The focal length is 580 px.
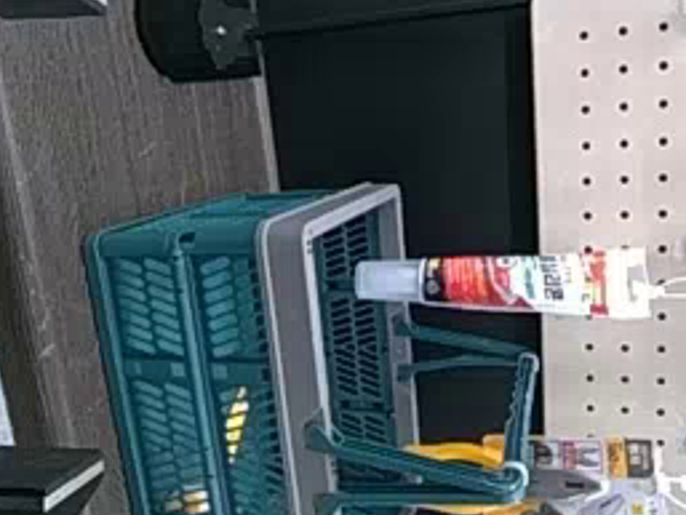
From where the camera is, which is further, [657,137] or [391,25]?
[391,25]

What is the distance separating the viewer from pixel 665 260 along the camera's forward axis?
1.485 ft

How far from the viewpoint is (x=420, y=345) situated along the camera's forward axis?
0.57m

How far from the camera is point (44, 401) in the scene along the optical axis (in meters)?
0.36

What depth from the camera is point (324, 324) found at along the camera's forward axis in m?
0.55

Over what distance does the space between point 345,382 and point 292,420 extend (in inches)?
8.07

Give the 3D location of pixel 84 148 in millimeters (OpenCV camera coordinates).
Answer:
(-166, -71, 382)

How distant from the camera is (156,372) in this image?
0.39m

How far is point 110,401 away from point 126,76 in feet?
0.74

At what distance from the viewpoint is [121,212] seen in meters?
0.41

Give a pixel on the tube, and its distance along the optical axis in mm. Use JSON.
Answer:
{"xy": [503, 284], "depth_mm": 405}

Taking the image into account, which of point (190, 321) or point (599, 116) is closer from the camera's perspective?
point (190, 321)

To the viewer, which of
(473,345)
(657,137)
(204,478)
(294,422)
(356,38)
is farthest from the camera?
(356,38)

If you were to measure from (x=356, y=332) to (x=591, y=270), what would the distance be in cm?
22.4

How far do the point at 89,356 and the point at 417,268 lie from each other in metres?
0.23

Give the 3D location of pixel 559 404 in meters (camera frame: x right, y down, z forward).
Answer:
(0.196, 0.133, 0.514)

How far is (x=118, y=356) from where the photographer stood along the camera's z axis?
1.285ft

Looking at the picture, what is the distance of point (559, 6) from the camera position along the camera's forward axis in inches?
17.43
